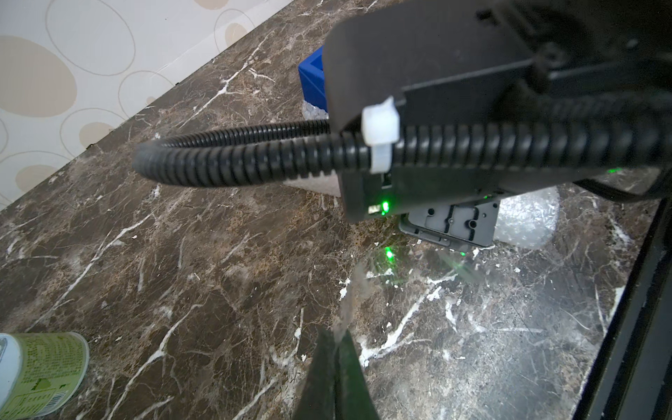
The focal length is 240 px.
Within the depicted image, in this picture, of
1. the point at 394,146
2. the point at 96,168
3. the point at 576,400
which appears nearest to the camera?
the point at 394,146

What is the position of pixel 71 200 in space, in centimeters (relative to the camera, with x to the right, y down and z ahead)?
(-40.8, -1.4, 36.7)

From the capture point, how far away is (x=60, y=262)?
0.324m

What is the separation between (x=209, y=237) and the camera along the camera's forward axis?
0.316 m

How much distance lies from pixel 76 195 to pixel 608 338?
2.303 ft

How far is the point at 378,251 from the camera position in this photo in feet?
0.935

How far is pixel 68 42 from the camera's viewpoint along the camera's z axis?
36.3 cm

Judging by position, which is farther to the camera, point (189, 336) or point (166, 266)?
point (166, 266)

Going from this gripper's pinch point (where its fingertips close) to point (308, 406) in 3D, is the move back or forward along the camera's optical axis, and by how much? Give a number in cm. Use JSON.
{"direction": "back", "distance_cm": 3.5}

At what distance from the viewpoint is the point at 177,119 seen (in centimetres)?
41.9

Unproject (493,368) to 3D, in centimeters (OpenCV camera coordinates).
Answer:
(15.5, 14.4, 22.8)

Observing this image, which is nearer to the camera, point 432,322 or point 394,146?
point 394,146

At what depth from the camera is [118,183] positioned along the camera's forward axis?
0.371 meters

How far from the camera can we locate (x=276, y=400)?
23.4 centimetres

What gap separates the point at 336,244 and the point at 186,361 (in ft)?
0.672

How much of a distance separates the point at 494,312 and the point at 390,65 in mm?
275

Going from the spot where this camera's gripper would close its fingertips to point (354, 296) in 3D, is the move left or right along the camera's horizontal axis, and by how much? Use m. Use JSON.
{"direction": "right", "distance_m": 0.023}

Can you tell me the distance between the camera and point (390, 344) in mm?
244

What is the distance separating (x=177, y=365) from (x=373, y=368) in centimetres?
21.2

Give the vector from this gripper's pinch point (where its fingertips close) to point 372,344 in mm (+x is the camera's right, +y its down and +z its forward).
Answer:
(41, 81, 150)

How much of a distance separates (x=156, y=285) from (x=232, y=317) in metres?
0.113

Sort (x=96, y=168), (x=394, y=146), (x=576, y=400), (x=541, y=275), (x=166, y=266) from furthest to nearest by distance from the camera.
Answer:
(x=96, y=168)
(x=166, y=266)
(x=541, y=275)
(x=576, y=400)
(x=394, y=146)

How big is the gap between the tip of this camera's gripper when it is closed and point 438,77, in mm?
93

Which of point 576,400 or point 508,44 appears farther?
point 576,400

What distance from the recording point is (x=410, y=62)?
0.064 m

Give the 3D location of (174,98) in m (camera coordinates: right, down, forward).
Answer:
(-0.298, -0.197, 0.444)

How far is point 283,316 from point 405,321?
5.27 inches
